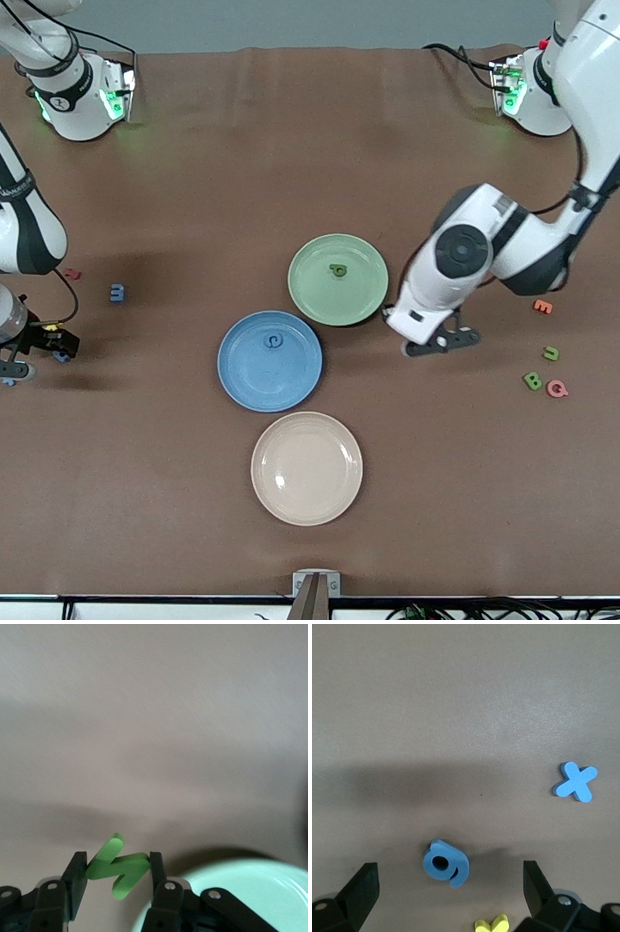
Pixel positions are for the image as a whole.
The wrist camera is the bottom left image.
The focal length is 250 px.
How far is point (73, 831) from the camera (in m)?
0.218
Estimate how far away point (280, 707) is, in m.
0.191
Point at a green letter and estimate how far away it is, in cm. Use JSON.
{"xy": [117, 867], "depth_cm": 15.0}
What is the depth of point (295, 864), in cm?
22.3
